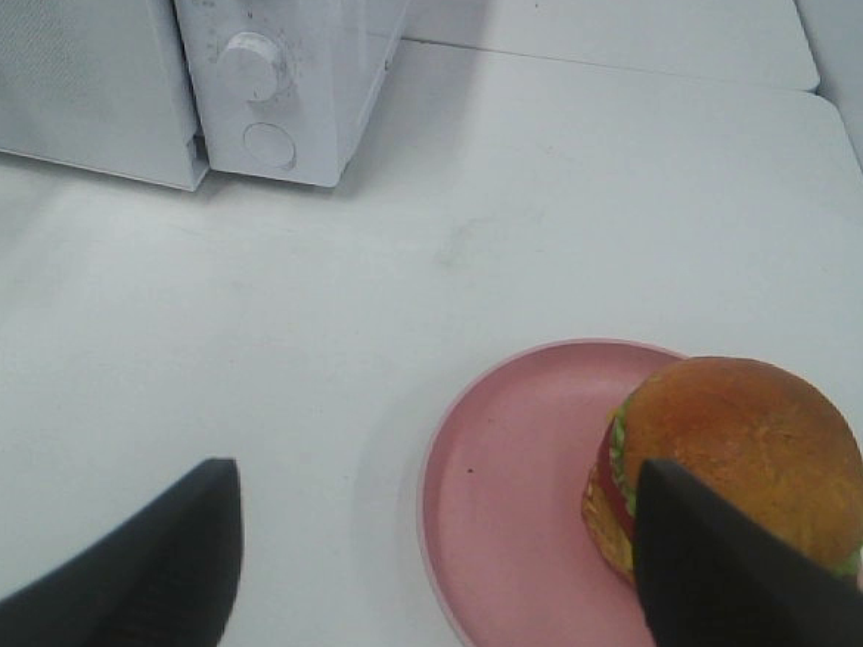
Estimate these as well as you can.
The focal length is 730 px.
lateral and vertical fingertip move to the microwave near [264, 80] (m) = 0.10 left and 0.05 up
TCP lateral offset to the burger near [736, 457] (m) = 0.12 right
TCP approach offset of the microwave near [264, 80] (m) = 0.37
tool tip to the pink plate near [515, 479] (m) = 0.28
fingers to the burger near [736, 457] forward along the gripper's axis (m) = 0.16
